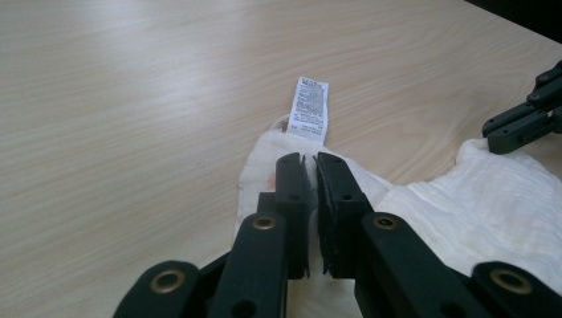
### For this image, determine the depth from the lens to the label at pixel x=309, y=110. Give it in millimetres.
238 mm

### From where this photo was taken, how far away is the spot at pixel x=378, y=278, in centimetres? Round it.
6 cm

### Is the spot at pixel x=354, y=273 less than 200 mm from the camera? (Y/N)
Y

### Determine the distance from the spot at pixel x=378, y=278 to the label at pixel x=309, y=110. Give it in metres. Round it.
0.19 m

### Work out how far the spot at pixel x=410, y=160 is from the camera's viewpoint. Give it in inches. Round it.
9 in

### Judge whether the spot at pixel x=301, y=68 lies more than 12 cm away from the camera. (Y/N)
Y

